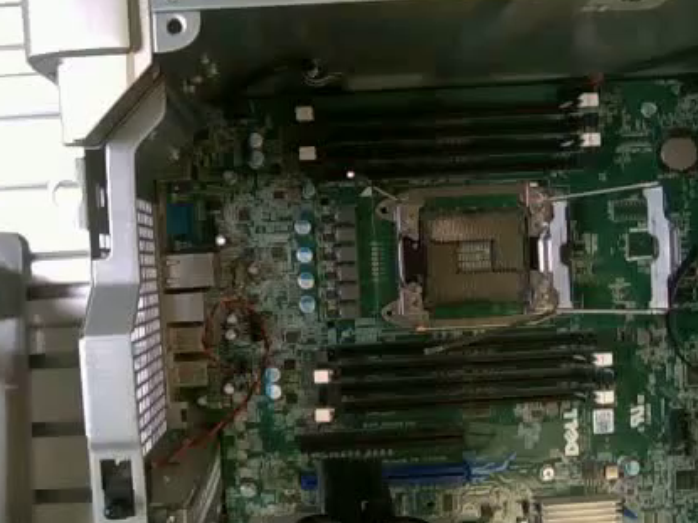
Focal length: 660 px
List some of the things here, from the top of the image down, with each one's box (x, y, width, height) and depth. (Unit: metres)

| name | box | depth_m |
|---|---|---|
| black cable | [210, 55, 131, 51] | 0.318 |
| black RAM slot | [315, 89, 259, 37] | 0.352 |
| black RAM slot | [294, 113, 290, 32] | 0.353 |
| black RAM slot | [318, 135, 261, 30] | 0.355 |
| black RAM slot | [303, 151, 284, 29] | 0.356 |
| black RAM slot | [326, 330, 273, 33] | 0.361 |
| black RAM slot | [335, 346, 260, 32] | 0.358 |
| black RAM slot | [331, 365, 273, 32] | 0.361 |
| black RAM slot | [338, 383, 257, 31] | 0.361 |
| black RAM slot | [294, 427, 170, 25] | 0.361 |

